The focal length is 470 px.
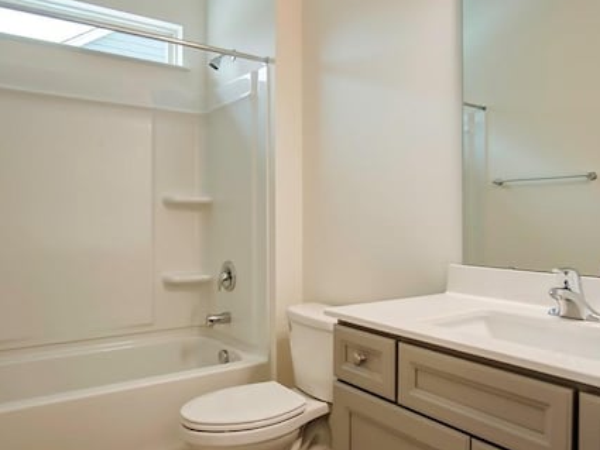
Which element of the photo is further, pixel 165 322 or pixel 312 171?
pixel 165 322

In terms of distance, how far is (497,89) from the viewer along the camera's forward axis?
1.54m

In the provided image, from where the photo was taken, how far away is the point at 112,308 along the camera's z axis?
2.67m

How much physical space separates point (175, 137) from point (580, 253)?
227 cm

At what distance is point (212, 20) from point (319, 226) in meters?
1.55

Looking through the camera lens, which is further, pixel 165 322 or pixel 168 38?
pixel 165 322

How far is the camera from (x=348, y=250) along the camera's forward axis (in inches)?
82.6

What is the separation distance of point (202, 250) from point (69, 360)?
0.91 meters

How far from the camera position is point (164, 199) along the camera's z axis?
111 inches

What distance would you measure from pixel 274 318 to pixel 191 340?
78 centimetres

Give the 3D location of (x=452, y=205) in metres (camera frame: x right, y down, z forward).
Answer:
(0.54, -0.07, 1.66)

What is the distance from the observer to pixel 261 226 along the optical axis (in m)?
2.39

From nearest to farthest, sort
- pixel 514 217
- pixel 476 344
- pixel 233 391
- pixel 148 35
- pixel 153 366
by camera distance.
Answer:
pixel 476 344 → pixel 514 217 → pixel 233 391 → pixel 148 35 → pixel 153 366

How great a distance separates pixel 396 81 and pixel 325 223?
0.73 m

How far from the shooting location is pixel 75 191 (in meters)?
2.57

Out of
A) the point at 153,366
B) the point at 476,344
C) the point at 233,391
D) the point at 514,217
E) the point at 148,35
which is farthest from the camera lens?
the point at 153,366

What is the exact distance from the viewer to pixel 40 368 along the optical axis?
2.41 metres

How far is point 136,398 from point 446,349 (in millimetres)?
1372

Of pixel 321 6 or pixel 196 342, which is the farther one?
pixel 196 342

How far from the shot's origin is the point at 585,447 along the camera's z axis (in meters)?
0.80

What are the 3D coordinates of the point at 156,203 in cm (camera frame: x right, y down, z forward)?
(-84, -13, 281)

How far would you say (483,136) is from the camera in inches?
62.0

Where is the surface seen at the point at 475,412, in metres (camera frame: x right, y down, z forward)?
(0.37, 0.39, 0.99)
